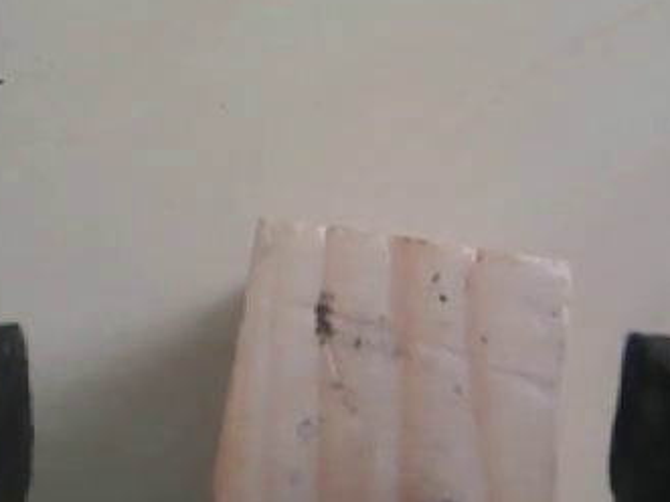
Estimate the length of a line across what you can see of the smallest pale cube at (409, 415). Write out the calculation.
Physical size ≈ 4.8 cm
Edges: (232, 388), (556, 438)
Size in the image = √((556 − 232)² + (438 − 388)²) = 328 px
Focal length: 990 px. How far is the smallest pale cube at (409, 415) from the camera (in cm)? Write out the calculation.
Depth = focal length × physical size / size in the image = 990 × 4.8 / 328 = 14.5 cm
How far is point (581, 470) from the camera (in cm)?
18.9
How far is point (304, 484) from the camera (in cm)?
14.5
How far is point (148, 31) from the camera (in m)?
0.22
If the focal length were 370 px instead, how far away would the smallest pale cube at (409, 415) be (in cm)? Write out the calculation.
Depth = focal length × physical size / size in the image = 370 × 4.8 / 328 = 5.4 cm
